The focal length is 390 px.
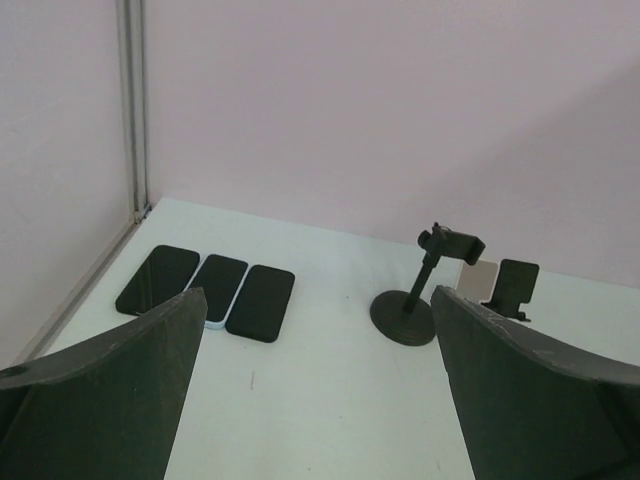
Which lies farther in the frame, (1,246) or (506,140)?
(506,140)

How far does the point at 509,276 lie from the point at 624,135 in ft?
1.17

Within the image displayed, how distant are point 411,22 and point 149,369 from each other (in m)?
0.65

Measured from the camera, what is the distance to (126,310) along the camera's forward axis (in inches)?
20.42

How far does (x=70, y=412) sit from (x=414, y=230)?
77.8 cm

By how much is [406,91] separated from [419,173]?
0.15 meters

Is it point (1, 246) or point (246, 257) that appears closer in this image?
point (1, 246)

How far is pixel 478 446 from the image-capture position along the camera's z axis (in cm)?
10.5

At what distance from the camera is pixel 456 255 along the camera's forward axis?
523mm

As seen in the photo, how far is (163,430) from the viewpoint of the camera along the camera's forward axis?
0.11 meters

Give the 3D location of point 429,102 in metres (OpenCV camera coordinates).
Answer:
(0.181, -0.241, 0.665)

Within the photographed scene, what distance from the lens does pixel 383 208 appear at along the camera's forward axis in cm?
78.2

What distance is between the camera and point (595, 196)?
2.498 ft

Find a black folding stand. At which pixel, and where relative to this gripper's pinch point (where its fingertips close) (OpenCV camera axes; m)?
(515, 286), offset (0.308, 0.051, 0.471)

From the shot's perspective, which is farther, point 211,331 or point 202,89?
point 202,89

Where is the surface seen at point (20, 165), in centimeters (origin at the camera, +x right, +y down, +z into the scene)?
(-33.8, -8.7, 43.2)

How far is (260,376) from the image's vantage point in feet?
1.61

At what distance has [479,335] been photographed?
0.10 metres
